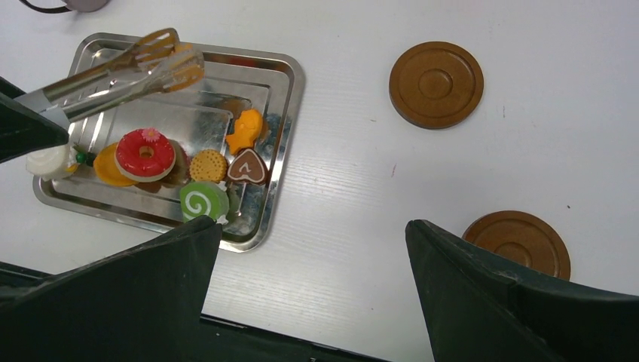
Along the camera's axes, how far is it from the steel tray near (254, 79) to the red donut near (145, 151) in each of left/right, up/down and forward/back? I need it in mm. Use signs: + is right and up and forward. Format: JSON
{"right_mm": -132, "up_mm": -98, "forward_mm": -27}
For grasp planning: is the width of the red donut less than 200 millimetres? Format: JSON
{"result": true}
